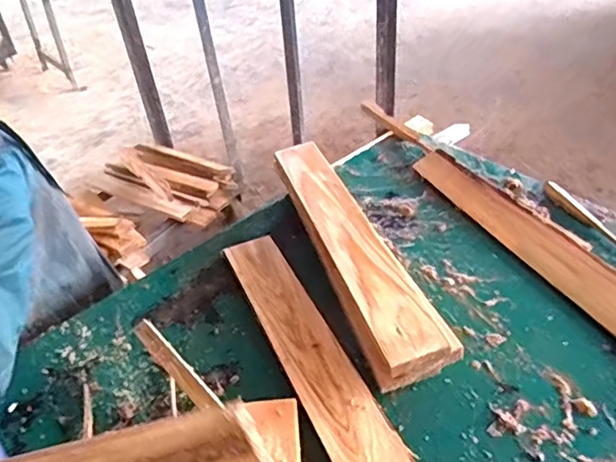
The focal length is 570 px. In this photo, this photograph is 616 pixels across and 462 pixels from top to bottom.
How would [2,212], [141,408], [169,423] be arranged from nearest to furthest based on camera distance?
[169,423] → [2,212] → [141,408]

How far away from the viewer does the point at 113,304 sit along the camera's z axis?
0.80 metres

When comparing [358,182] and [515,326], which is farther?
[358,182]

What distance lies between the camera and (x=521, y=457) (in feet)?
1.90

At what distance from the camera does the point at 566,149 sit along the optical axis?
2.14 m

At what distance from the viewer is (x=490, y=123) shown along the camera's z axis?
2692 mm

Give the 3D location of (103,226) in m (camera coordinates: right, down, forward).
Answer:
(-0.651, -0.013, 1.815)

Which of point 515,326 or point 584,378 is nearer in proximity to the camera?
point 584,378

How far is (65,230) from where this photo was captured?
861 millimetres

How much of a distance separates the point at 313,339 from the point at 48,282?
435mm

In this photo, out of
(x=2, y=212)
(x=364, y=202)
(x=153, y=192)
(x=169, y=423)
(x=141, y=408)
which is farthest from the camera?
(x=153, y=192)

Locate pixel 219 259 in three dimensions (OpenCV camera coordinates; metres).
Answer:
(-0.129, 0.042, 0.835)

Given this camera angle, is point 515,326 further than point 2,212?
Yes

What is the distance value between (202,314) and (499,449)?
1.293ft

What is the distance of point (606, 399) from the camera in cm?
62.4

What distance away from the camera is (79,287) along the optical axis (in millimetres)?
912

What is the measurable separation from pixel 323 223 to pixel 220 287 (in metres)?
0.17

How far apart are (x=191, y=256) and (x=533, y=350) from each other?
0.49 meters

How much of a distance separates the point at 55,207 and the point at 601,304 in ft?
2.49

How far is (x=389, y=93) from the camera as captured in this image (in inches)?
79.09

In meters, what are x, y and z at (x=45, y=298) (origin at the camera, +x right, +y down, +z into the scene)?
(-0.396, 0.101, 0.861)

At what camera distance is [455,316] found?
2.394ft

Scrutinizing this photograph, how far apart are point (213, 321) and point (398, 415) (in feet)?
0.88
